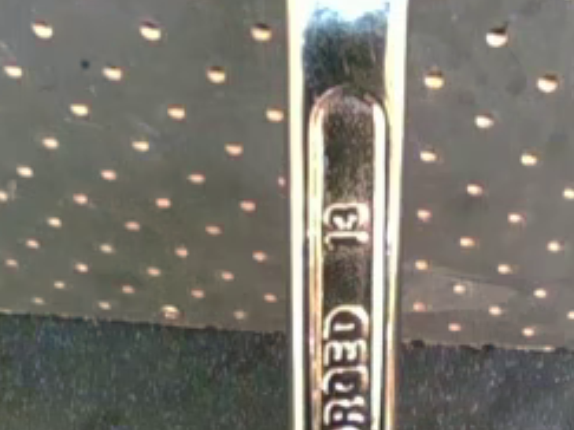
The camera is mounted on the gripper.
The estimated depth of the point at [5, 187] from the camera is 240 millimeters.
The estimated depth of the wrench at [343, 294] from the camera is 84 millimeters.
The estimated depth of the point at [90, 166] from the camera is 225 millimeters.
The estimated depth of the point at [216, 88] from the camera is 193 millimeters.
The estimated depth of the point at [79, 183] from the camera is 233 millimeters.
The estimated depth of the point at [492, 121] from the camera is 189 millimeters.
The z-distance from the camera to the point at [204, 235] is 247 millimeters.
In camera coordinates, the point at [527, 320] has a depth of 261 millimeters.
